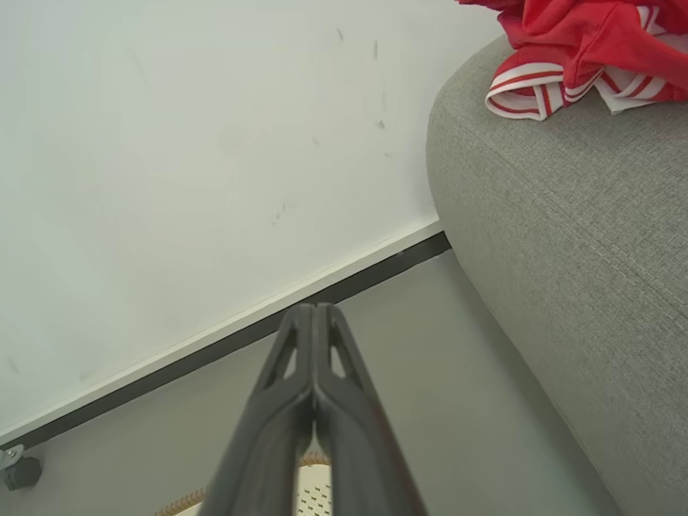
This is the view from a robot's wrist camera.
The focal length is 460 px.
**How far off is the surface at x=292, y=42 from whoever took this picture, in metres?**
Approximately 0.586 metres.

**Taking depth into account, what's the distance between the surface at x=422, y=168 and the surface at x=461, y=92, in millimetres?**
roughly 249 millimetres

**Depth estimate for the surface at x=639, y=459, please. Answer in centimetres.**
It's 24.6 centimetres away.

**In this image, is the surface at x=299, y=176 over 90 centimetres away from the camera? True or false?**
false

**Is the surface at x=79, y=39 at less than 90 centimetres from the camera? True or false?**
true

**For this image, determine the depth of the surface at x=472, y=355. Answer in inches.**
Depth: 24.7 inches.

